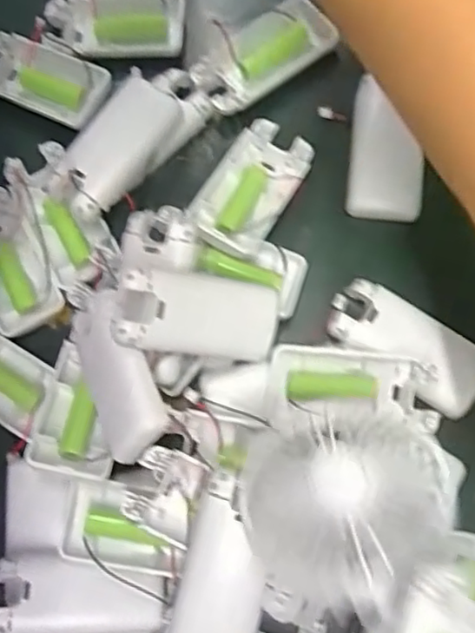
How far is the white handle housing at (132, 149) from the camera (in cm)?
39.4
